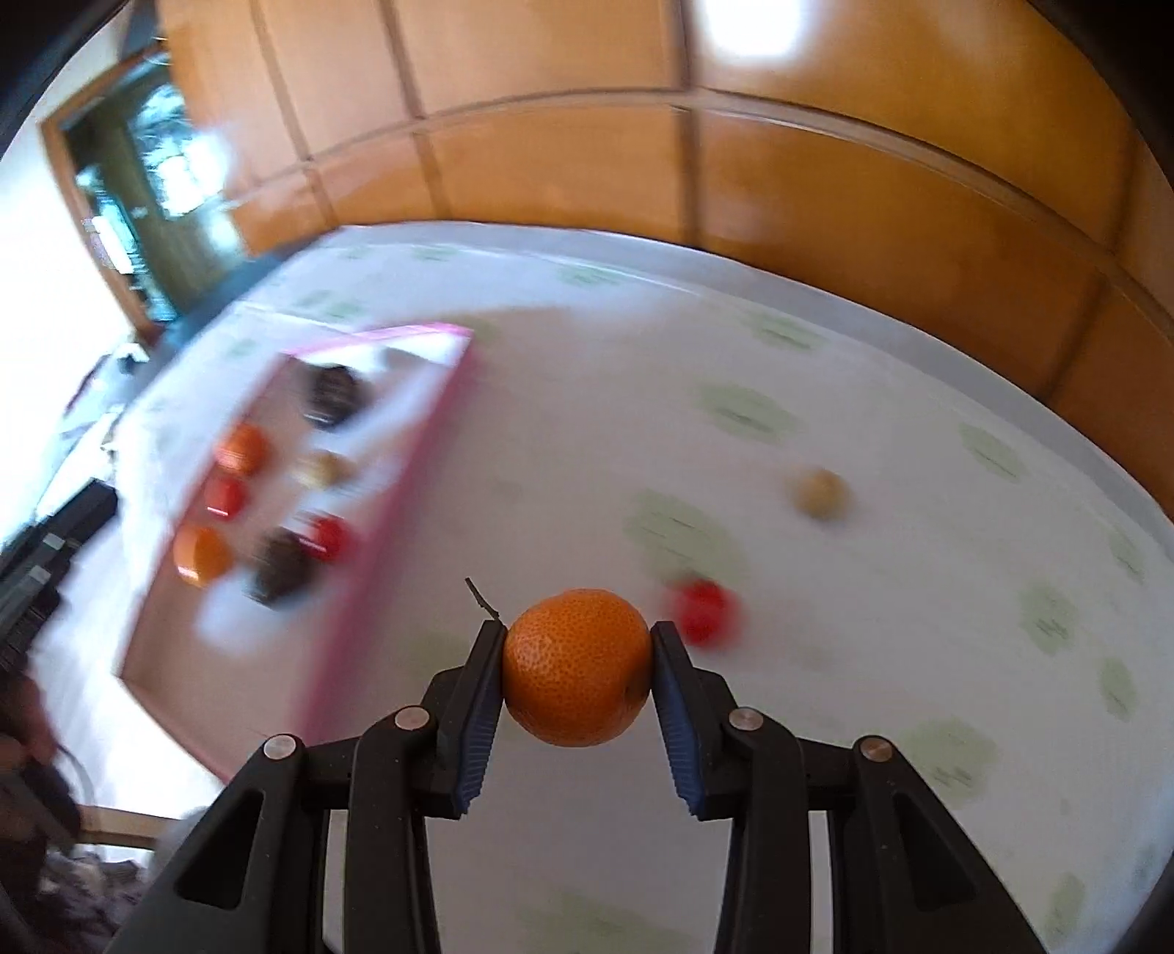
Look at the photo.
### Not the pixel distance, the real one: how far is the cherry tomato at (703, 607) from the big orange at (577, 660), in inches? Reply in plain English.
The Euclidean distance from the cherry tomato at (703, 607) to the big orange at (577, 660) measures 3.7 in.

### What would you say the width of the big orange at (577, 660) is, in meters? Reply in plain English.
The big orange at (577, 660) measures 0.035 m across.

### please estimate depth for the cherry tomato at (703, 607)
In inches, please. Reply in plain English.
From the lens, the cherry tomato at (703, 607) is about 6.9 in away.

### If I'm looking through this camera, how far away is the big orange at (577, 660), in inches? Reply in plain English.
Looking through the camera, the big orange at (577, 660) is about 3.8 in away.

